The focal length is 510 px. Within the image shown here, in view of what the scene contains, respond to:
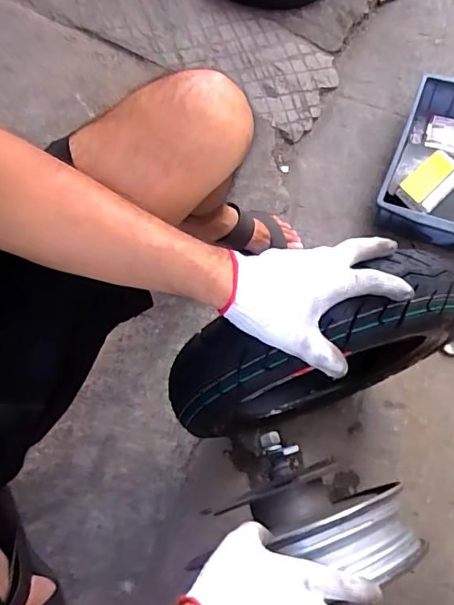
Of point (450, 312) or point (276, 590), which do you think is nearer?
point (276, 590)

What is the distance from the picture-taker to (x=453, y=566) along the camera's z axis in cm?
71.3

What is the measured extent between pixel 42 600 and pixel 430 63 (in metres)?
1.300

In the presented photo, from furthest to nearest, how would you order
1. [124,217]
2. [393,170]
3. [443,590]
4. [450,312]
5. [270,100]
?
1. [270,100]
2. [393,170]
3. [443,590]
4. [450,312]
5. [124,217]

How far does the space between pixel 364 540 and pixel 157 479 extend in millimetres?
375

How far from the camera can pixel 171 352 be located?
87.4 cm

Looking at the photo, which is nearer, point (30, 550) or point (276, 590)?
point (276, 590)

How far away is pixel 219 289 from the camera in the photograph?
431mm

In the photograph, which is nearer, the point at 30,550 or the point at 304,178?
the point at 30,550

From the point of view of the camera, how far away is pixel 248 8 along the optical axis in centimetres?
119.2

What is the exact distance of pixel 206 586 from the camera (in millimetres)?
441

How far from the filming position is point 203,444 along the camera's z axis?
0.831 metres

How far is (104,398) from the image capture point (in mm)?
832

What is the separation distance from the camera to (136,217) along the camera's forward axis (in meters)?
0.422

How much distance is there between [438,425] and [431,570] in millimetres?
204

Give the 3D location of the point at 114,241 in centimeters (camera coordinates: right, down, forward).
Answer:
(-8.9, -4.9, 41.2)

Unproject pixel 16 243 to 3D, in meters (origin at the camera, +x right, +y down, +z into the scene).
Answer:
(-0.163, -0.047, 0.412)

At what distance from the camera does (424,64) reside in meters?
1.179

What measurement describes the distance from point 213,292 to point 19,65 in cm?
90.7

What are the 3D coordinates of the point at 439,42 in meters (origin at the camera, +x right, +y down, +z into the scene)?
(0.522, -0.641, 1.183)

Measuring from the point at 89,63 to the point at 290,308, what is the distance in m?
0.892

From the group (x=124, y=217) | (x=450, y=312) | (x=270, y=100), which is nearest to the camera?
(x=124, y=217)

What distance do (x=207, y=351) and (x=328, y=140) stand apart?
0.746m
